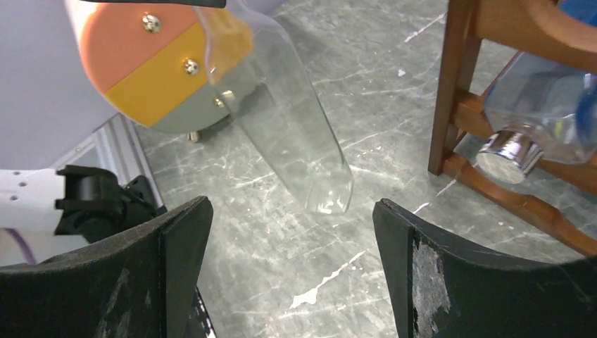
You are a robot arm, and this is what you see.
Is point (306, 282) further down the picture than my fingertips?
Yes.
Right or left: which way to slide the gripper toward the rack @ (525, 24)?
Right, that's it.
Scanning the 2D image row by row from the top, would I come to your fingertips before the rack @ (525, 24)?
No.
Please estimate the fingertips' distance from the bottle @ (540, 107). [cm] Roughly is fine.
Estimated at 18 cm.
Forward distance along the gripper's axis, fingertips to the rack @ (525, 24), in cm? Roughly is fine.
About 9 cm, forward only.
